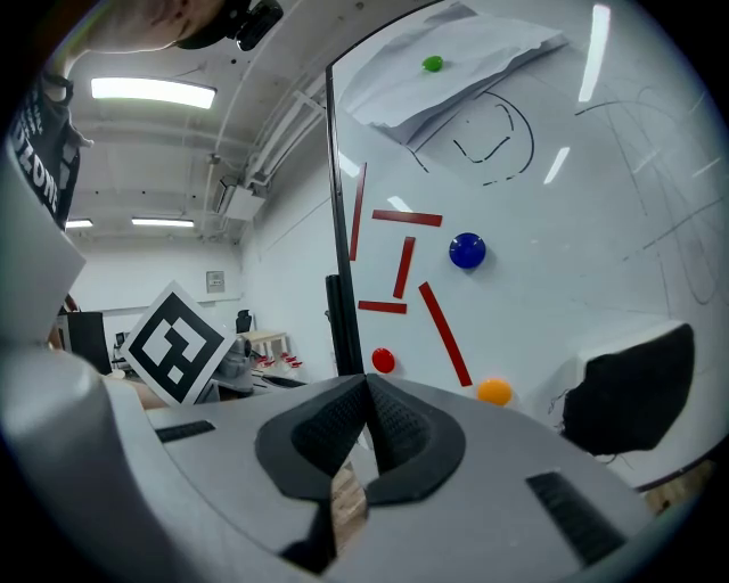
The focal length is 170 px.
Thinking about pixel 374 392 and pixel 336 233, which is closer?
pixel 374 392

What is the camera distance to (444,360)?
0.486ft

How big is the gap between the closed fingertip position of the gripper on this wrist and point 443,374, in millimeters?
96

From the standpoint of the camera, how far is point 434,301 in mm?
153

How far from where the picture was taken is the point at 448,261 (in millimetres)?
144

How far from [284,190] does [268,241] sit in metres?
0.88

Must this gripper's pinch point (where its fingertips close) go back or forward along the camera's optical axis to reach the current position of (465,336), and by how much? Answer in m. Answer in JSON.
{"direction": "forward", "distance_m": 0.030}

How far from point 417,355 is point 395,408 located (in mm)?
101

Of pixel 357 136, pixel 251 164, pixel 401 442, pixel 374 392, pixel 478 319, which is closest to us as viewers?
pixel 401 442

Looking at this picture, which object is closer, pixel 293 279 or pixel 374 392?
pixel 374 392

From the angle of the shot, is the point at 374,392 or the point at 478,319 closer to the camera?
the point at 374,392

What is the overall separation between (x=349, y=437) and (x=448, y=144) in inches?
9.88

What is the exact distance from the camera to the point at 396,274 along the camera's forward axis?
6.93 inches

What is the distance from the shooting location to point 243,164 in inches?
73.10

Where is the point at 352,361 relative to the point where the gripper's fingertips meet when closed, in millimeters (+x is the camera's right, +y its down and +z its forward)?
(-12, 42, 113)

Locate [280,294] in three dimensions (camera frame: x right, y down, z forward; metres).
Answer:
(-1.233, 0.051, 2.322)

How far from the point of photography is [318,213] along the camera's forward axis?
5.619ft

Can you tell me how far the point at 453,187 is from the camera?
5.26 inches

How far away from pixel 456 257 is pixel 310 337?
198.4 cm

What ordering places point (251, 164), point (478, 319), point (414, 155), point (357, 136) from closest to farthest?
point (478, 319), point (414, 155), point (357, 136), point (251, 164)

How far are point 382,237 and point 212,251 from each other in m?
5.12

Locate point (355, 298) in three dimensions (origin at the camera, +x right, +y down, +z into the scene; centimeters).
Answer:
(-1.3, 1.0, 21.3)

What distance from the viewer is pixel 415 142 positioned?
5.88 inches

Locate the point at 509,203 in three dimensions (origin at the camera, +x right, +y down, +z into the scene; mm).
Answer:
(116, -71, 107)

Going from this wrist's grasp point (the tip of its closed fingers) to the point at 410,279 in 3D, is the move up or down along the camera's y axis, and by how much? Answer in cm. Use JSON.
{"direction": "up", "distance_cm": 6.4}

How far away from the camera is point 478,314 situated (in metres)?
0.13

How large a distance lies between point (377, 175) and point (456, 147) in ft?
0.30
